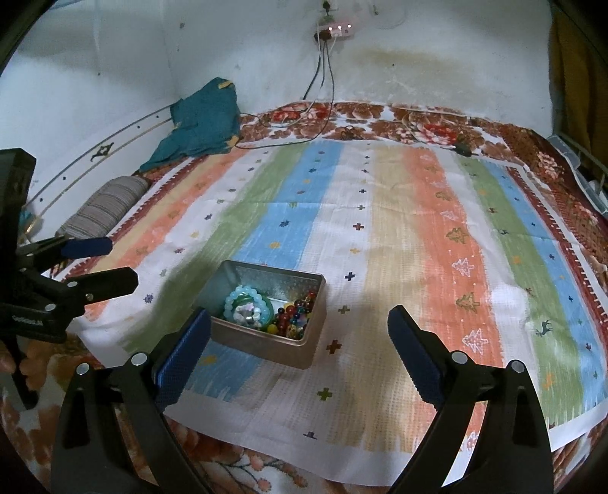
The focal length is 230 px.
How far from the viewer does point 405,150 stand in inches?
25.54

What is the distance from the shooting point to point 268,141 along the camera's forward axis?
2.727ft

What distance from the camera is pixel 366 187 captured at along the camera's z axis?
502 millimetres

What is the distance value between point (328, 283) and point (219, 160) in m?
0.660

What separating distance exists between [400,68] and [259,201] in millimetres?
865

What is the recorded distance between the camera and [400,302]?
0.950 feet

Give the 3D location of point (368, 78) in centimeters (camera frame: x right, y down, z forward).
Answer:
(28.5, -74.7, 80.0)

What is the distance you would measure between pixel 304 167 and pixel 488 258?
0.505 m

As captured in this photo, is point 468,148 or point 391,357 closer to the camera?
point 391,357

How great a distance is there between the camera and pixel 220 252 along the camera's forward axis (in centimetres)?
40.6

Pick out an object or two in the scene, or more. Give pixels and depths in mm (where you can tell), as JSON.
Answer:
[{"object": "open metal tin", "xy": [262, 348], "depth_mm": 233}, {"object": "striped cloth", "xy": [380, 236], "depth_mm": 386}, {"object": "light blue bead bracelet", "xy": [243, 296]}]

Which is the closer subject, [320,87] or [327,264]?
[327,264]

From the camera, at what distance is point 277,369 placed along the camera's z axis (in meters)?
0.241

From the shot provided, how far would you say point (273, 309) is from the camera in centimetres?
31.0

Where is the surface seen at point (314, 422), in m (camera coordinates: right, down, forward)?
(0.010, 0.171, 0.182)

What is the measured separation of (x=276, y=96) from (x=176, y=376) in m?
1.209

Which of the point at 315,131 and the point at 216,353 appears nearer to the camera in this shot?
the point at 216,353

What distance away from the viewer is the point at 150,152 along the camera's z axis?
3.120 ft
